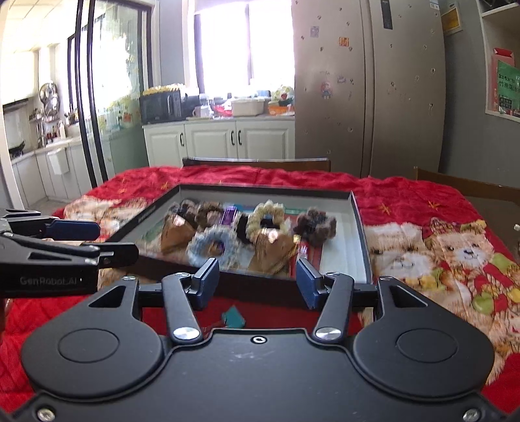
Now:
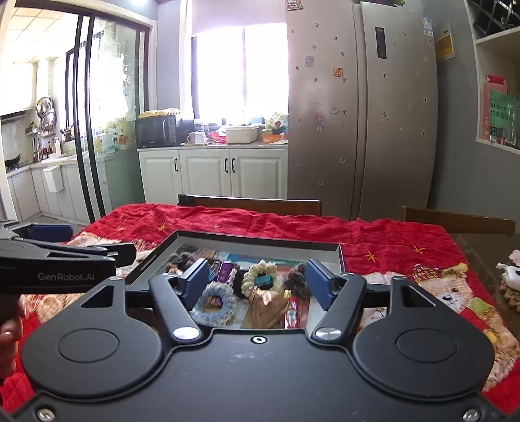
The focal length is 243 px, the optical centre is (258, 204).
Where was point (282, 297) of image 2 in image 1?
[290, 240]
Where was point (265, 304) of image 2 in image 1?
[270, 242]
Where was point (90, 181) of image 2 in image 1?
[95, 159]
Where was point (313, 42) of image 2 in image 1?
[317, 12]
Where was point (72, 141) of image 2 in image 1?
[76, 124]
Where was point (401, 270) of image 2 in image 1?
[418, 222]
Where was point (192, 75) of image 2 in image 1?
[196, 52]
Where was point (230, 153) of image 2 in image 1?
[237, 125]
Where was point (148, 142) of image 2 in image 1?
[153, 118]
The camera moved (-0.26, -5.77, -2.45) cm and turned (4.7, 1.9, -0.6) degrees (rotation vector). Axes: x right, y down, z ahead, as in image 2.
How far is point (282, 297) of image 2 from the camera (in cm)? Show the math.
In image 1: (290, 240)
Lens distortion: too large to triangulate
Depth by eye: about 29.7 cm
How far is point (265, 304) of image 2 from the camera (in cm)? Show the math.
In image 1: (270, 242)
Lens distortion: too large to triangulate
Depth by eye: about 27.6 cm
